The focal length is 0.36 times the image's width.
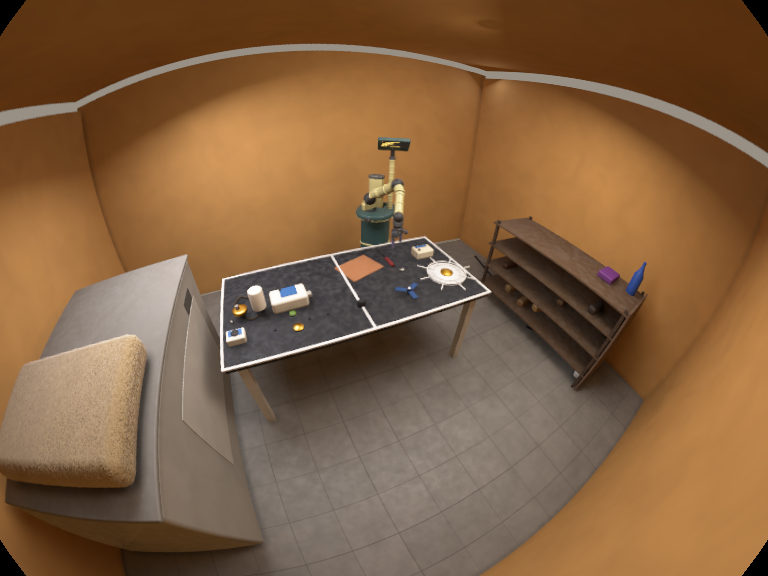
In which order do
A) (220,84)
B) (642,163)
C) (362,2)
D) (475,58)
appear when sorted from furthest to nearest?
(475,58) > (220,84) > (642,163) > (362,2)

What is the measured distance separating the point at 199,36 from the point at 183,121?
0.989 meters

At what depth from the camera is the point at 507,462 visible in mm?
1567

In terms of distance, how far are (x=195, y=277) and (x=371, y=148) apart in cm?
253.6

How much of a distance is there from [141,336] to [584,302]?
311.0 centimetres

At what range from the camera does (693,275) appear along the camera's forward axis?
1260mm

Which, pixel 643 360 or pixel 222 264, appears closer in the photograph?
pixel 643 360

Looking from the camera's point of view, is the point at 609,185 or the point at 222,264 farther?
the point at 222,264

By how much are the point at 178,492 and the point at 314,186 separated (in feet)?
9.517

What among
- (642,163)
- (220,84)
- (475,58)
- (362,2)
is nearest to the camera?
(362,2)

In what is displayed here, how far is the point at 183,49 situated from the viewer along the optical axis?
1163 millimetres

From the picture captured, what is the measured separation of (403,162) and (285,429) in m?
3.049

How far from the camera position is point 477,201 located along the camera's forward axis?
3.669m

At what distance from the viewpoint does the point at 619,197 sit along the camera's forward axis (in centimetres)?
181.4

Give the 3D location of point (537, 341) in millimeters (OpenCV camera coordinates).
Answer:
(1590, 554, 2530)

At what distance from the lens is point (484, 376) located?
7.225ft

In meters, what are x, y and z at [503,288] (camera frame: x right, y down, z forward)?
(1.340, 0.006, 2.910)

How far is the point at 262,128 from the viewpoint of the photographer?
222.4cm

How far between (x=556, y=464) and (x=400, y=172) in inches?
133.64

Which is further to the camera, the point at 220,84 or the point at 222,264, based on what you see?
the point at 222,264

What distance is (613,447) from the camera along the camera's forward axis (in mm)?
1494

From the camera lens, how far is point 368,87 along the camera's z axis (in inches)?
94.53

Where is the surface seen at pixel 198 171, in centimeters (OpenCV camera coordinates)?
(-184.3, -115.7, 215.2)
